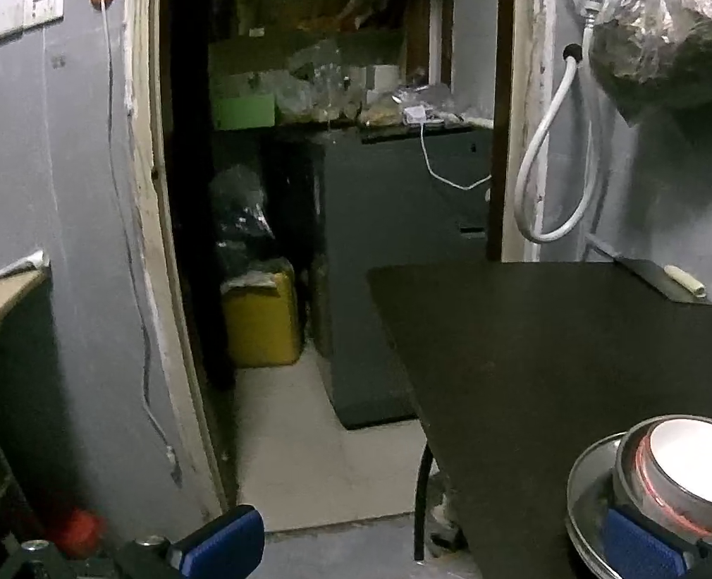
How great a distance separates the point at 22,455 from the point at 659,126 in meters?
1.404

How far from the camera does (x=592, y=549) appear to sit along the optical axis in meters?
0.224

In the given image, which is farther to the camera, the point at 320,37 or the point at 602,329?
the point at 320,37

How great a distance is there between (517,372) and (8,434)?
3.504ft

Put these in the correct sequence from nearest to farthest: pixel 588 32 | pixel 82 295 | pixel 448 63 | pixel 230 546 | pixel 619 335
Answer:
pixel 230 546
pixel 619 335
pixel 588 32
pixel 82 295
pixel 448 63

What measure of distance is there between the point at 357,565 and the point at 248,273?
1050mm

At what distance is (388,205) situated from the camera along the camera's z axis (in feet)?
4.342

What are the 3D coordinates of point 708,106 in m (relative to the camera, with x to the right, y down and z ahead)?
(0.479, -0.285, 0.594)

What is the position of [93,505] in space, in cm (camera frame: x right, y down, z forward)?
(-64.3, 47.3, 106.4)

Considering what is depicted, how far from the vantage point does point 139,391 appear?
1006mm

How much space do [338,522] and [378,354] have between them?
48.8 centimetres

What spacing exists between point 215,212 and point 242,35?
73.7 cm

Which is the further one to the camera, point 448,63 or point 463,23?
point 448,63

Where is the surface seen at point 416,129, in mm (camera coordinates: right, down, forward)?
(146, -418, 1318)

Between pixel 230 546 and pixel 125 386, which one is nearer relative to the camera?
pixel 230 546

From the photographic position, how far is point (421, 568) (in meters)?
0.660

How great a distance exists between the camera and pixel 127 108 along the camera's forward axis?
83.3cm

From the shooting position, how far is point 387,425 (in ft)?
5.167

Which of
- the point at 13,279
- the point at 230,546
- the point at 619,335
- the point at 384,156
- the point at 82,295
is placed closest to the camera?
the point at 230,546

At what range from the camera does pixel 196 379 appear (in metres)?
1.073

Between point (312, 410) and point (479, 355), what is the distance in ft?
4.098

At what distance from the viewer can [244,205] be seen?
1.844 meters

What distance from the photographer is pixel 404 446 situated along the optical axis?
58.15 inches
